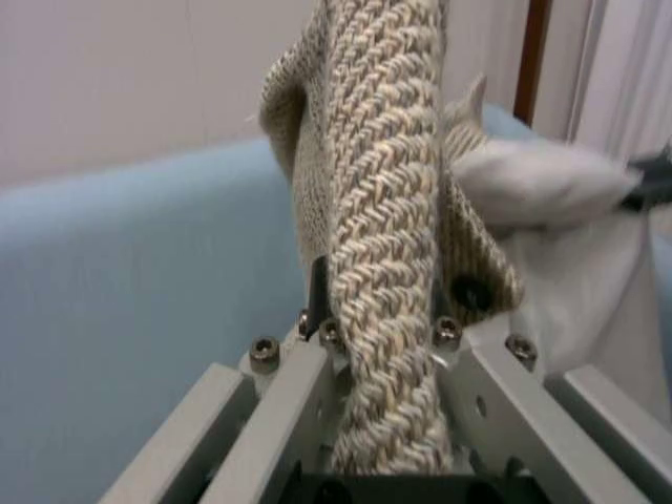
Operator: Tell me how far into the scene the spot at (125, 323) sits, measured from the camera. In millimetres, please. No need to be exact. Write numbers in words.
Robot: four hundred ninety-four millimetres
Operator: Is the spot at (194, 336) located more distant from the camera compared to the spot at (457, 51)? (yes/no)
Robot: no
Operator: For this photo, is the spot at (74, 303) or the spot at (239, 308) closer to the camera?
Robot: the spot at (74, 303)
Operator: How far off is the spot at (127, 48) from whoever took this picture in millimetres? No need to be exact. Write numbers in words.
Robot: five hundred eight millimetres
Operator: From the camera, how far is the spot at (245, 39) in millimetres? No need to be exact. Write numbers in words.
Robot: five hundred seventy-eight millimetres
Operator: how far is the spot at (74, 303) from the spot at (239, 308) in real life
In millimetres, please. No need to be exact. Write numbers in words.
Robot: two hundred twenty-eight millimetres
